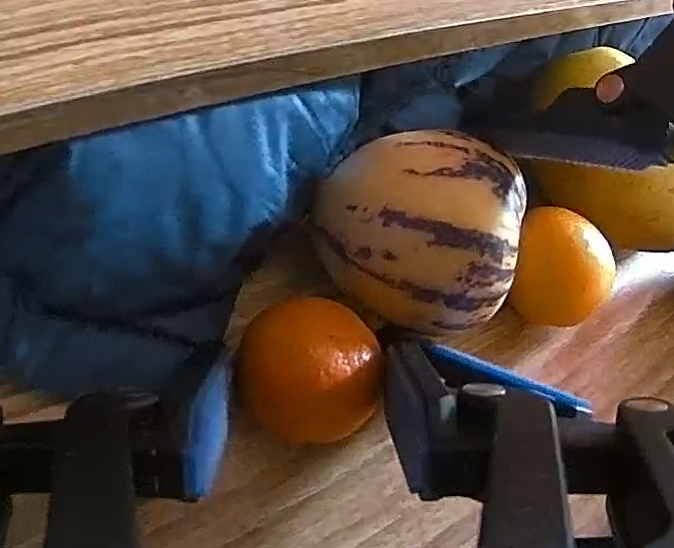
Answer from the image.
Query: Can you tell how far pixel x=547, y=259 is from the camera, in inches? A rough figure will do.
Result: approx. 8 inches
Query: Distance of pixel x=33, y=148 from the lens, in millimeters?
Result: approx. 129 millimeters
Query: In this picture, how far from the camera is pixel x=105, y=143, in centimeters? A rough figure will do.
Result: approx. 13 centimeters
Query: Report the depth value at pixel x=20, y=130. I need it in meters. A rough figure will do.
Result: approx. 0.12 meters
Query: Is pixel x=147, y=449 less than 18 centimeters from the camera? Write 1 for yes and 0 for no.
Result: 1
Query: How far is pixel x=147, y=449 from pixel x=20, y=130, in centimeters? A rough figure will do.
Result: approx. 6 centimeters
